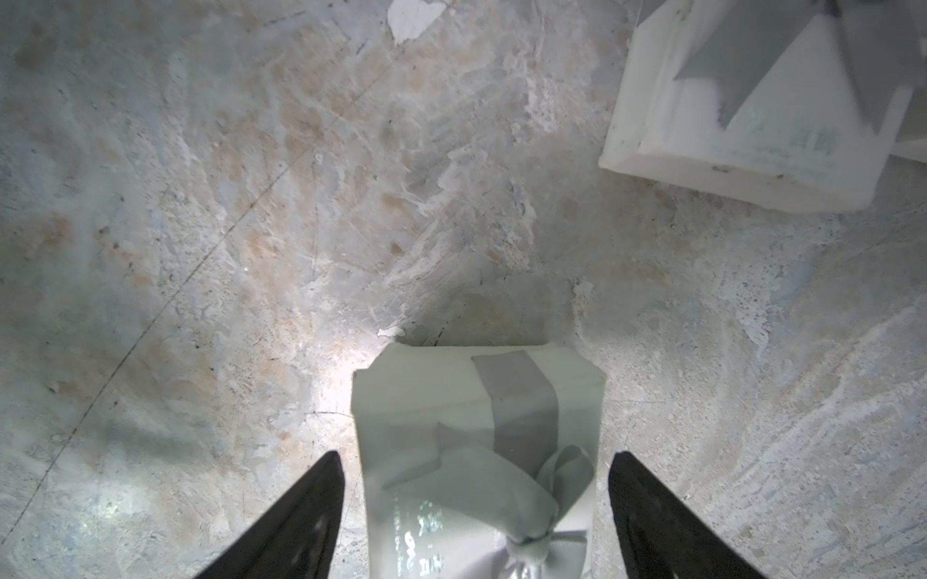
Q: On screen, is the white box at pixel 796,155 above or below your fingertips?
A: Above
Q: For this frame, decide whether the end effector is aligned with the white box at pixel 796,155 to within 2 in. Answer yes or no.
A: No
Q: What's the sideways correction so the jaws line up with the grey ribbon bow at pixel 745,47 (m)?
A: Right: 0.074 m
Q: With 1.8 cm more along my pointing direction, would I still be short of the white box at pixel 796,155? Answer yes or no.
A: Yes
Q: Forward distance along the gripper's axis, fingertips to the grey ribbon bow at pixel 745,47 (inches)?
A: 1.8 in
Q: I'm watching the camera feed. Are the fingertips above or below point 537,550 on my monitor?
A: Above
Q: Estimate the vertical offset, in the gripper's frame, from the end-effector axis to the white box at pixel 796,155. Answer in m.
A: Up: 0.077 m
